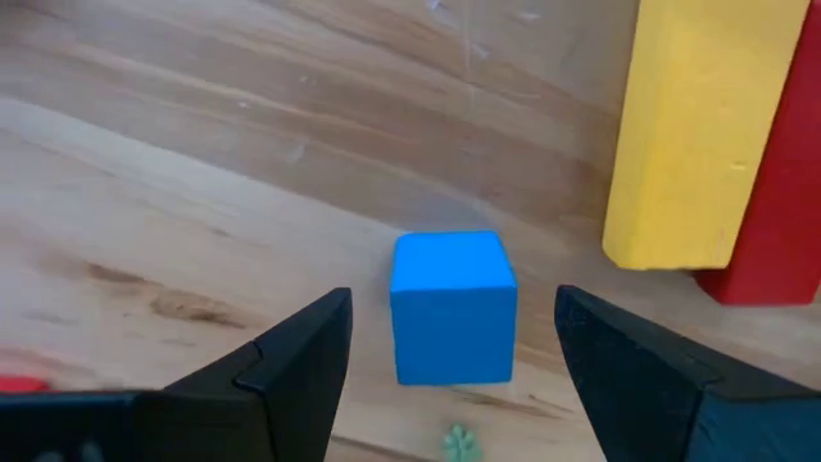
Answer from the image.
(1) To shift a zoomed-in viewing window from the blue cube at [454, 280] over to the red block at [771, 276], would the window move left or right?
Solution: right
(2) Horizontally speaking, is the blue cube at [454, 280] between the yellow block at [713, 49] and the right edge of the image?
Solution: no
(3) Laying a cloth over one half of the frame, left or right, which half leaves the yellow block at [713, 49] uncovered?
Solution: left
(4) In top-left-origin pixel coordinates, is the y of the red block at [771, 276] minus the y of the yellow block at [713, 49] positive or negative?
Solution: positive
